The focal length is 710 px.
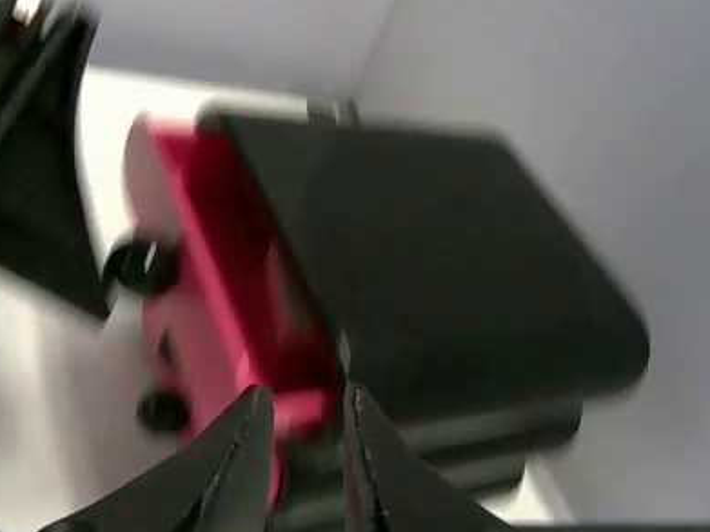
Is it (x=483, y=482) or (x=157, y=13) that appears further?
(x=157, y=13)

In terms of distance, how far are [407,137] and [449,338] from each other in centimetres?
14.6

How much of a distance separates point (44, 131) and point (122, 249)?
5.9cm

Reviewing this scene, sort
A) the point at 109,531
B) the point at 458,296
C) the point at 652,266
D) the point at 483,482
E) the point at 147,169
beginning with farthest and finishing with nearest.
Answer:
the point at 652,266 → the point at 483,482 → the point at 147,169 → the point at 458,296 → the point at 109,531

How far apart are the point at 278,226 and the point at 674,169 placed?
0.298m

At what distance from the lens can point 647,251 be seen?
489 mm

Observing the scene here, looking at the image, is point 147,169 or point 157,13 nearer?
point 147,169

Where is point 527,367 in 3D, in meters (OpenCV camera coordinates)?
(0.078, 0.046, 0.321)

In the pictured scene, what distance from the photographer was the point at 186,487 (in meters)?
0.089

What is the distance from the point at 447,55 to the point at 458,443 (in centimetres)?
44.3

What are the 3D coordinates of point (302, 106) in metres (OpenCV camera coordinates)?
(-0.056, -0.166, 0.763)

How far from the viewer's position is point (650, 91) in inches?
19.40

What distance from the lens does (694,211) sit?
459mm

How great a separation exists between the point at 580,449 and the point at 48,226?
0.412 m

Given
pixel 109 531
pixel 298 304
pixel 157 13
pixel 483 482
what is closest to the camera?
pixel 109 531

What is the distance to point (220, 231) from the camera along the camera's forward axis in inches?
14.01

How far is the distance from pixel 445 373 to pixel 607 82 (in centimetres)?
32.5

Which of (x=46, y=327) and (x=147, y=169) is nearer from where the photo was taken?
(x=147, y=169)

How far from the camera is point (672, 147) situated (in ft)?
1.558

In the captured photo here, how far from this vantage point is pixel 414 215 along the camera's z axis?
0.348m

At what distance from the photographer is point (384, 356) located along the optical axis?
0.906ft

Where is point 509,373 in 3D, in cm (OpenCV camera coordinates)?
(6.9, 4.8, 31.5)

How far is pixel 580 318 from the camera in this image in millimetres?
344
